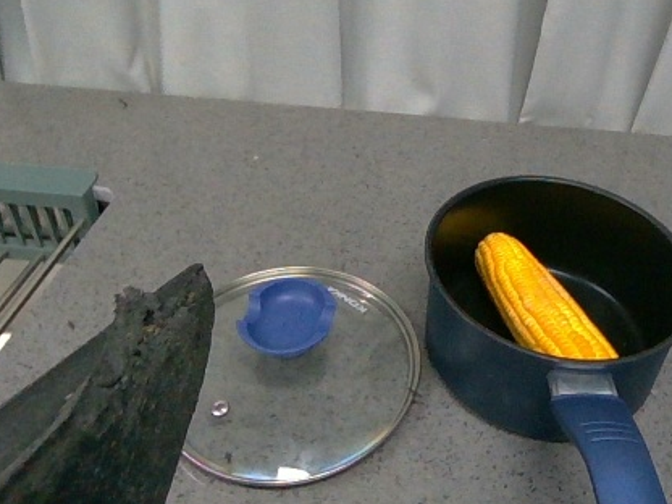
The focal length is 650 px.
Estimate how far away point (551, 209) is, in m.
0.482
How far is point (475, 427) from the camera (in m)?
0.397
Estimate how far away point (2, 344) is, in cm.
47.4
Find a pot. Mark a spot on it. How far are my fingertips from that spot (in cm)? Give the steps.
Where the fingertips would meet: at (483, 289), depth: about 10.2 cm
Pot: at (614, 257), depth: about 47.5 cm
Forward = object depth - fingertip depth = 47.5 - 10.2 = 37.3 cm
Right of the fingertips: about 13.5 cm
Down from the fingertips: about 4.5 cm
Total distance = sqrt(forward^2 + right^2 + down^2) = sqrt(37.3^2 + 13.5^2 + 4.5^2) = 39.9 cm
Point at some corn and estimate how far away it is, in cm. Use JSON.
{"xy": [550, 323], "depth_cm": 38.6}
